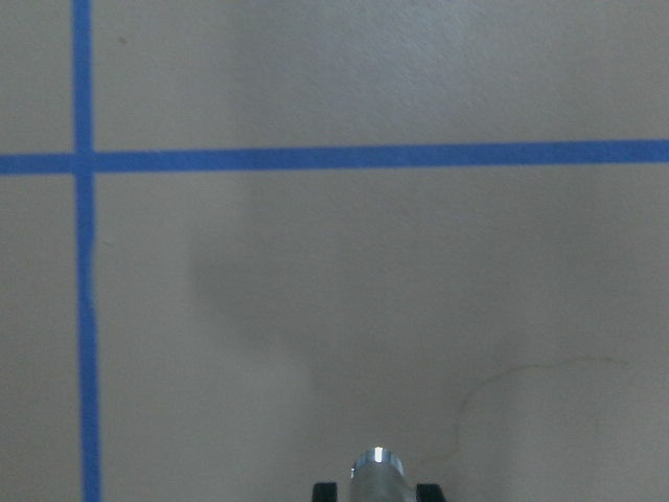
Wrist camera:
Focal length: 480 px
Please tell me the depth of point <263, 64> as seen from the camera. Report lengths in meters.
Approx. 0.23 meters
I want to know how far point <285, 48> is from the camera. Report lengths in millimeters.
Approx. 224 millimeters
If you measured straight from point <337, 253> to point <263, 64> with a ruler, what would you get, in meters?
Approx. 0.09 meters
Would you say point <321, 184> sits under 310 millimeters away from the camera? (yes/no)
Yes
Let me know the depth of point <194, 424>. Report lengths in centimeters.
Approx. 23 centimeters
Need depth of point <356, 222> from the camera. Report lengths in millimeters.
Approx. 221 millimeters
